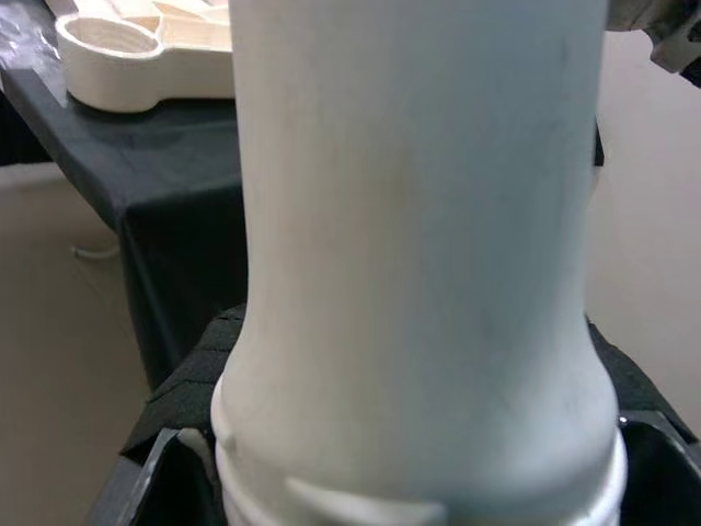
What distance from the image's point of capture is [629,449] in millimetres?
64

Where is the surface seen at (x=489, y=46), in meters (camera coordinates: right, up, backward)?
(0.014, 0.023, -0.047)

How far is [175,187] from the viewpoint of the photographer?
24.8 centimetres

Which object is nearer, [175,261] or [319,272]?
[319,272]

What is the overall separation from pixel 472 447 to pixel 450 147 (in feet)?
0.121

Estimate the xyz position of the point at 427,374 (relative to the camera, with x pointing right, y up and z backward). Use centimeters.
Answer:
(0.9, -1.4, -5.6)

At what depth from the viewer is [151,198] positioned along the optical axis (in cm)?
23.6

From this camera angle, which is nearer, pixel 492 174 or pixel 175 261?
pixel 492 174

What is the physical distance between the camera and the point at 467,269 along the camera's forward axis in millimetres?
53

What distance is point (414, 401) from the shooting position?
5.6cm

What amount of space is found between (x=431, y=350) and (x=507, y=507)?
22 mm

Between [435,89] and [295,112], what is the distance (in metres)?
0.017

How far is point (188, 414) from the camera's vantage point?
6.3 centimetres

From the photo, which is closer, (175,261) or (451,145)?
(451,145)

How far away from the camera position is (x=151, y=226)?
0.770 ft

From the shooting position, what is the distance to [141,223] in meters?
0.230

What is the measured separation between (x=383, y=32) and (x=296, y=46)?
0.011 meters

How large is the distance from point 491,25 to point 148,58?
0.304 meters

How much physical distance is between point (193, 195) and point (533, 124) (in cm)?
23.1

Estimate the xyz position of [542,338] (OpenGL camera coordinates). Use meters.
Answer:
(0.025, -0.010, -0.059)

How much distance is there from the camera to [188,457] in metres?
0.061
